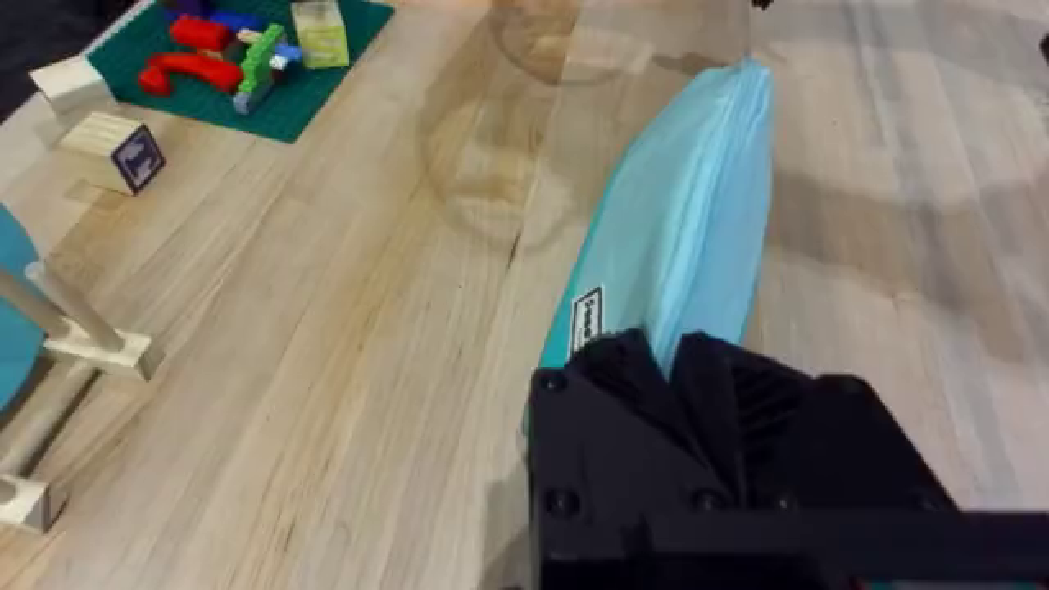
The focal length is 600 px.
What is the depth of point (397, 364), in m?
0.28
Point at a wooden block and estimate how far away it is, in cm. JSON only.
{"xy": [110, 149], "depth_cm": 30.9}
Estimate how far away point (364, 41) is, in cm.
42.5
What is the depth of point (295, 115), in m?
0.38
